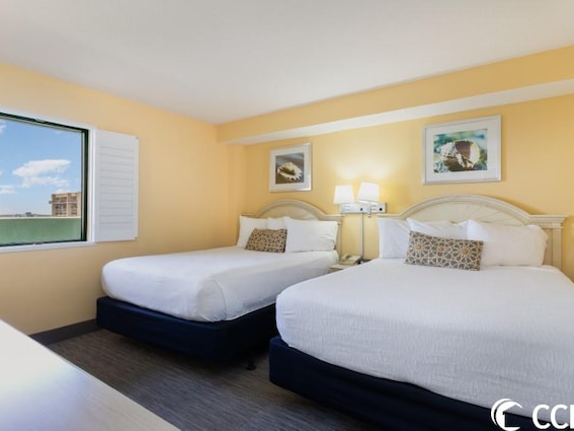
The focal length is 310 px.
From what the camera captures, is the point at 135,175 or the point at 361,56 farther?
the point at 135,175

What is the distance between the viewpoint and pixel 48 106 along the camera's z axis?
10.0 feet

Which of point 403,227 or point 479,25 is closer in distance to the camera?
point 479,25

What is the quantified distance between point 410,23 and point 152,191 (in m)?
3.20

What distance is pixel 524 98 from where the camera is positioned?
279 centimetres

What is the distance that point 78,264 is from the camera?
3.26 m

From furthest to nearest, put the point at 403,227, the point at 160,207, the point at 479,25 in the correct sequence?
the point at 160,207, the point at 403,227, the point at 479,25

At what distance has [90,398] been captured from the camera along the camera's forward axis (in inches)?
27.4

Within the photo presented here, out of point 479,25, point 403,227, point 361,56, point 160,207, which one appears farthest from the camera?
point 160,207

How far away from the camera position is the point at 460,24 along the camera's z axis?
2.12m

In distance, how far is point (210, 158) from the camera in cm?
457

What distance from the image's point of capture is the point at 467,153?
3.13 metres

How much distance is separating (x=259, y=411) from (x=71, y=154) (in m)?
3.10

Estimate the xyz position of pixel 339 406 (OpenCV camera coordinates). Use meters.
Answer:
(0.29, 1.02, 1.68)

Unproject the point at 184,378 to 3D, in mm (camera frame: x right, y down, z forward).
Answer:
(-747, 1198, 2345)

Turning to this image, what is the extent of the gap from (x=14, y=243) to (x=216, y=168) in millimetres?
2406

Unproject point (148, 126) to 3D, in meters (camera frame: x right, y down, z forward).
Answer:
(-1.66, -1.07, 3.85)

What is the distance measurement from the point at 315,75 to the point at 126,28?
5.08ft

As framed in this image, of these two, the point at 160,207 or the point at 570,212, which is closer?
the point at 570,212

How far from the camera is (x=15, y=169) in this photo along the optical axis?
3.05 m

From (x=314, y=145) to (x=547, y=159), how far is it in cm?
251

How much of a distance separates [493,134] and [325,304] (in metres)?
2.56

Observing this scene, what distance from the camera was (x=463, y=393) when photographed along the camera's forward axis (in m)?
1.33
